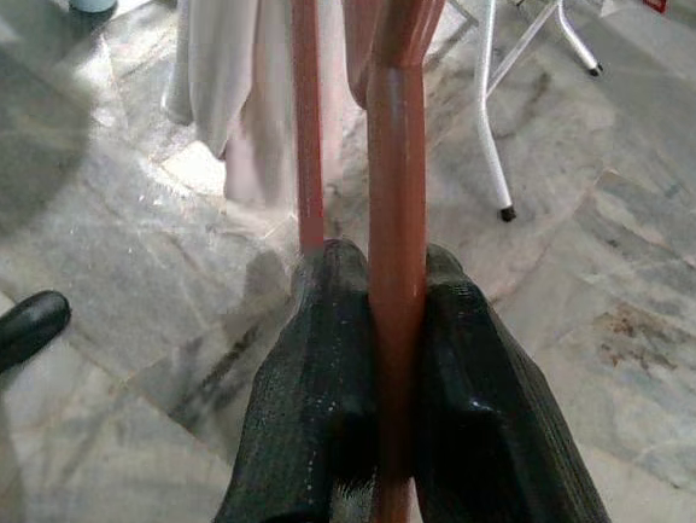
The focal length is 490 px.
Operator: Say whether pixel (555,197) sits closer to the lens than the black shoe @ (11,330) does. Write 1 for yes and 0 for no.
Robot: 0
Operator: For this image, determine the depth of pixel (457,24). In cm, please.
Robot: The depth of pixel (457,24) is 112.2 centimetres.
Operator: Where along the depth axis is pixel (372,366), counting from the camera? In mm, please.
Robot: In camera coordinates, pixel (372,366) has a depth of 63 millimetres.
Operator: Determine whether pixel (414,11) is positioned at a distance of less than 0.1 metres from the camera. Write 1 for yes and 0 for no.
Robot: 1
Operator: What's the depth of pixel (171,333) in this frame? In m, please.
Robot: Along the camera's viewing axis, pixel (171,333) is 0.725 metres out.
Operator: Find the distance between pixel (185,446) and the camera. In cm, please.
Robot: Measured from the camera, pixel (185,446) is 68.2 centimetres away.
